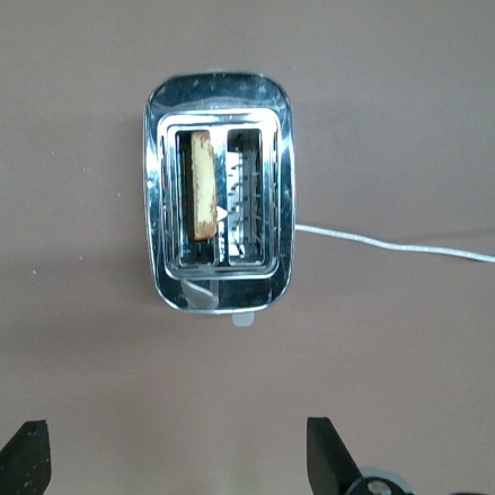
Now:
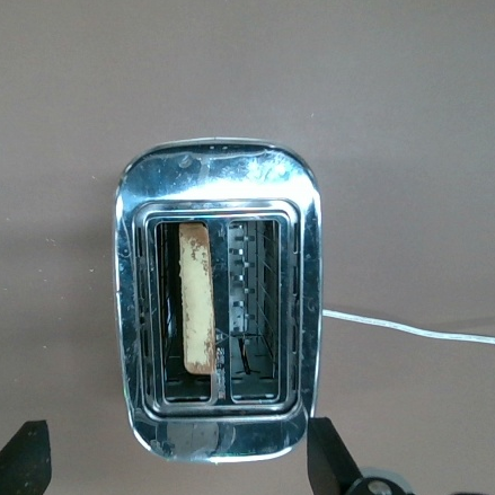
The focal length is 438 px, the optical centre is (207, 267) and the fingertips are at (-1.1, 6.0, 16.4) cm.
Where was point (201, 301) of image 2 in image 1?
[207, 176]
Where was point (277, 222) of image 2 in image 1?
[261, 131]
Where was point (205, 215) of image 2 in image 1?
[210, 125]
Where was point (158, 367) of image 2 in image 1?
[176, 240]
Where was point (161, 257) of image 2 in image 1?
[178, 161]
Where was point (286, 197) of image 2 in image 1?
[268, 111]
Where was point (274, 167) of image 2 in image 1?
[258, 89]
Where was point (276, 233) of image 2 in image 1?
[261, 141]
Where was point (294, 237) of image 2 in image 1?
[273, 140]
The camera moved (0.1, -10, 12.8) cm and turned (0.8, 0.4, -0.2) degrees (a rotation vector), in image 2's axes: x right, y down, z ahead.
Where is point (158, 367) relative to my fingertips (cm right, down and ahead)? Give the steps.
Same point in image 1: (176, 240)
Lens distortion: small
With the camera's turn undone = (176, 240) rotated by (-0.8, -0.4, 0.2) degrees = (173, 246)
Shift in y = 246 - 367 = -121 px
Pixels from centre = 246 - 267 = -21 px
Depth = (focal length * move down - pixels from centre * move ahead) / shift = (438 * (-10) - (-21) * 12.8) / (-121) = (-4380 - (-268.8)) / (-121) = -4111.2 / (-121) = 34.0 cm
Right of the camera = (x - centre x) * depth / focal length = (158 - 207) * 34.0 / 438 = -3.8 cm
Down from the camera = (y - centre y) * depth / focal length = (367 - 267) * 34.0 / 438 = 7.8 cm
Offset = (right, down, depth) - fingertips = (-3.8, 7.8, 34.0) - (-1.1, 6.0, 16.4) = (-2.7, 1.8, 17.6) cm
Would closing now pinch that exact spot? no
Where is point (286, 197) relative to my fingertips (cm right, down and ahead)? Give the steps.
Same point in image 1: (268, 111)
Lens distortion: small
With the camera's turn undone = (268, 111) rotated by (-0.8, -0.4, 0.2) degrees = (265, 118)
Shift in y = 118 - 197 = -79 px
Pixels from centre = 118 - 267 = -149 px
Depth = (focal length * move down - pixels from centre * move ahead) / shift = (438 * (-10) - (-149) * 12.8) / (-79) = (-4380 - (-1907.2)) / (-79) = -2472.8 / (-79) = 31.3 cm
Right of the camera = (x - centre x) * depth / focal length = (286 - 207) * 31.3 / 438 = 5.6 cm
Down from the camera = (y - centre y) * depth / focal length = (197 - 267) * 31.3 / 438 = -5.0 cm
Offset = (right, down, depth) - fingertips = (5.6, -5.0, 31.3) - (-1.1, 6.0, 16.4) = (6.7, -11.0, 14.9) cm
Would closing now pinch that exact spot? no
